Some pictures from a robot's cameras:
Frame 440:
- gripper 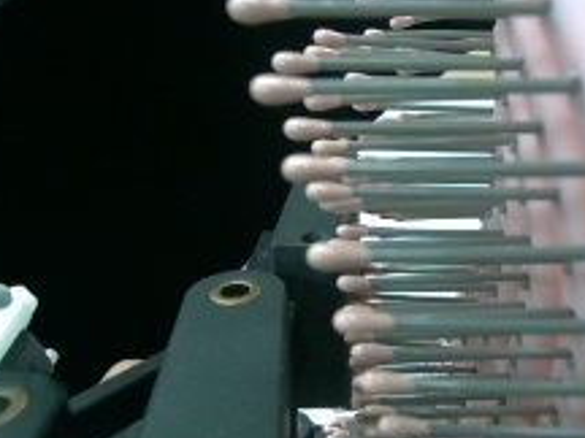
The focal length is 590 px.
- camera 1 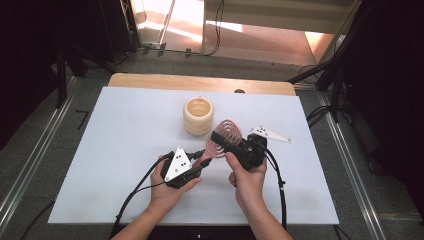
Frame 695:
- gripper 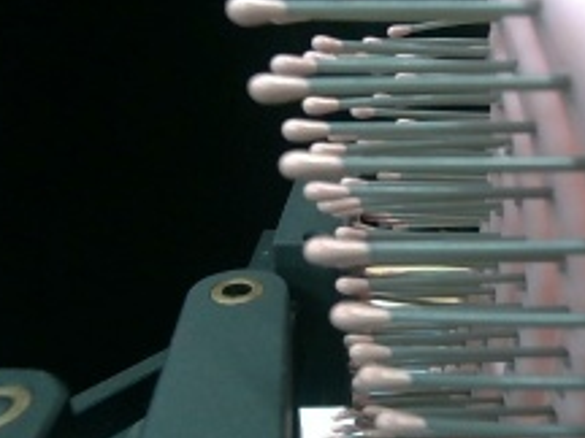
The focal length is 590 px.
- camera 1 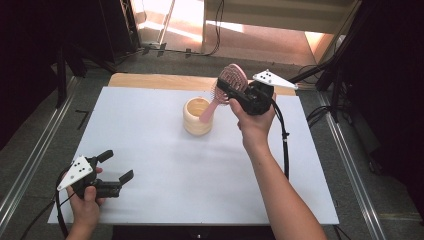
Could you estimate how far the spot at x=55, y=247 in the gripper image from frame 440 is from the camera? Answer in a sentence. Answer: It's about 113.9 cm away.
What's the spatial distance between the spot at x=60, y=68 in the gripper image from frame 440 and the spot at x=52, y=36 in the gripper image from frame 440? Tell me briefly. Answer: Estimated: 5.3 cm.
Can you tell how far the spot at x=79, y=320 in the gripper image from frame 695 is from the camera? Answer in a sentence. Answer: I'd estimate 119.9 cm.
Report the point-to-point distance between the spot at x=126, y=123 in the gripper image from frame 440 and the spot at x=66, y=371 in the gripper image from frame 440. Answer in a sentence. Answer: I'd say 46.8 cm.
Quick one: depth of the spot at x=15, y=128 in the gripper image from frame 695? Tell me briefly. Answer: Around 107.6 cm.
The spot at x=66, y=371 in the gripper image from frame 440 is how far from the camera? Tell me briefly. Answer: Estimated at 116.9 cm.
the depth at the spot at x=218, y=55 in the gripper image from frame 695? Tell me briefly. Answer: 118.9 cm or so.
